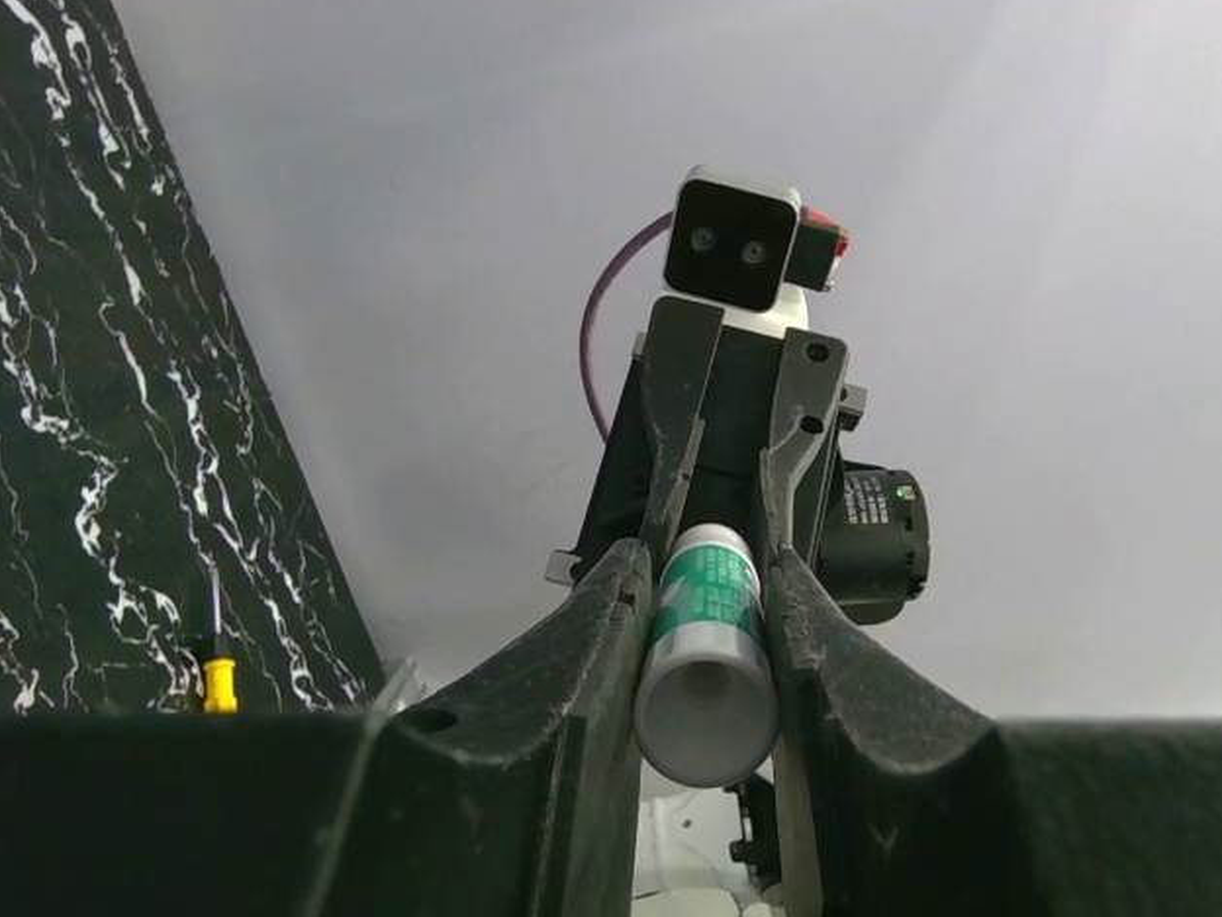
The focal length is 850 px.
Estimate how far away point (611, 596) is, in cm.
11.4
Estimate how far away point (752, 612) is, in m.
0.13
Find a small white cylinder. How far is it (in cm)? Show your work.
Position in the image: (707, 712)
Endpoints: (644, 665), (762, 648)
Size in the image = sqrt((762 - 644)**2 + (665 - 648)**2) = 119 px
Actual size ~ 1.6 cm
Depth = focal length * actual size / size in the image = 850 * 1.6 / 119 = 11.4 cm
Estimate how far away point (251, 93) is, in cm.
71.6
